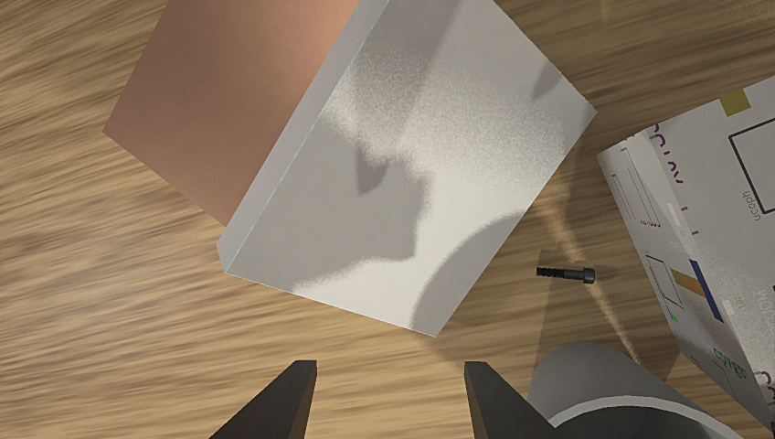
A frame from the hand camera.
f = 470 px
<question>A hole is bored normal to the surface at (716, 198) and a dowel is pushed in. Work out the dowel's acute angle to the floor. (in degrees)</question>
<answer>90</answer>
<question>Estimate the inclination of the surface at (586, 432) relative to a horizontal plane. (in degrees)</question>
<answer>0</answer>
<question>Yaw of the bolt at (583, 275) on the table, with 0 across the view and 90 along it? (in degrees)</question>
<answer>3</answer>
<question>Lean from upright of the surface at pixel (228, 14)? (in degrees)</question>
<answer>90</answer>
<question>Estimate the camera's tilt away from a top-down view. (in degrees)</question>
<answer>15</answer>
